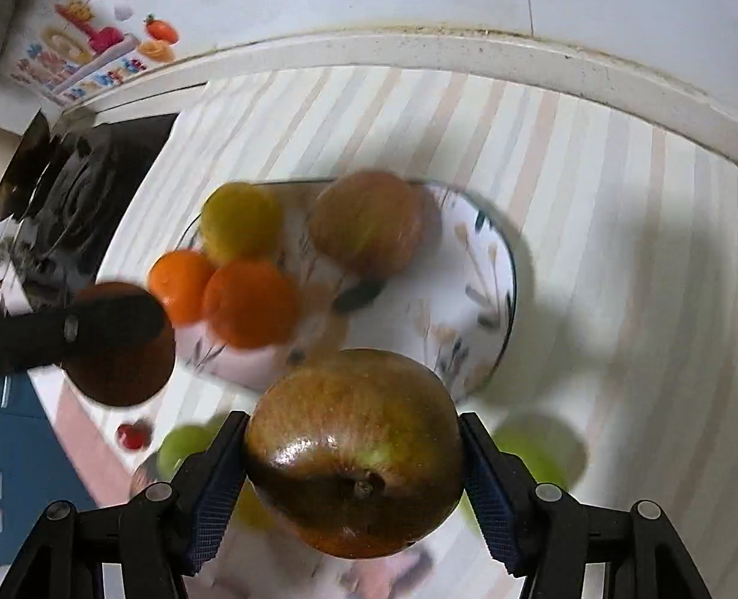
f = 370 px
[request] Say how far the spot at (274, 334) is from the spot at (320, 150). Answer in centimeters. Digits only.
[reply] 16.8
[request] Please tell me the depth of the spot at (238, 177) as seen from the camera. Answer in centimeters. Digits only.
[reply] 32.9
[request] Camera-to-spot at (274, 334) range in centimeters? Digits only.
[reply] 22.6
